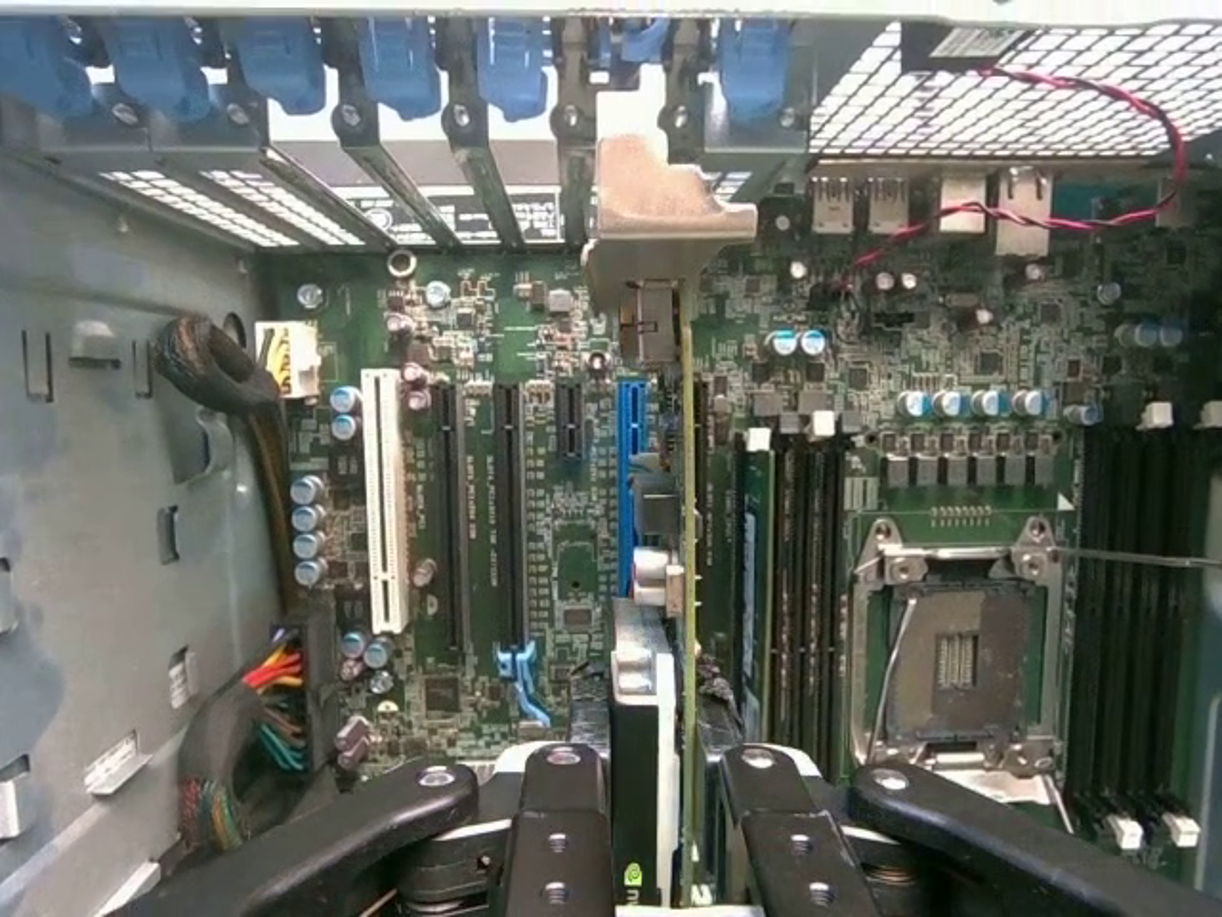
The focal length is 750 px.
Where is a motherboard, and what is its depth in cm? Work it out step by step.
Pixel: (905, 419)
Endpoints: (295, 474), (1197, 539)
Apparent size = sqrt((1197 - 295)**2 + (539 - 474)**2) = 904 px
Real size ~ 31.6 cm
Distance from the camera = focal length * real size / apparent size = 750 * 31.6 / 904 = 26.2 cm
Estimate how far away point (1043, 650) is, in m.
0.27
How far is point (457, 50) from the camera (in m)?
0.13
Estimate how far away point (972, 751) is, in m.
0.27
